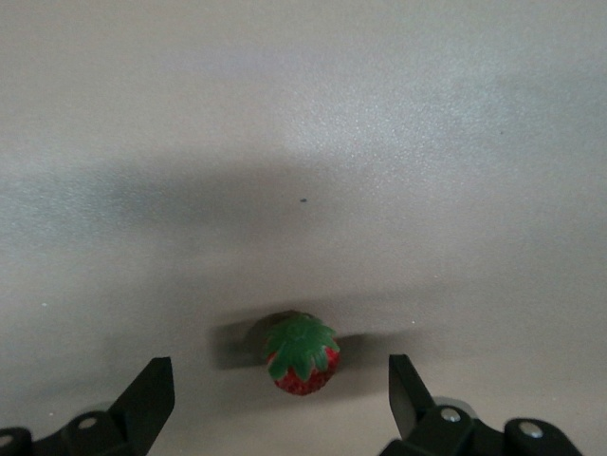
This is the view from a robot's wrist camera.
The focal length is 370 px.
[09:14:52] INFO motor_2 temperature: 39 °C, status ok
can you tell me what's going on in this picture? a small strawberry sits on a plain greyish surface between two black gripper fingers.
How far is it from the surface at (565, 315) over to the strawberry at (303, 355) (cm)? 12.1
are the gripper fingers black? yes, they're black
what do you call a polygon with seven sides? a heptagon
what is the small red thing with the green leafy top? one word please strawberry
From the camera, how far is the strawberry at (303, 355) (cm)? 14.2
I want to know how far the surface at (162, 245) is from the camera. In cm, please. 15.6
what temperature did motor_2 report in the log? 39 °C
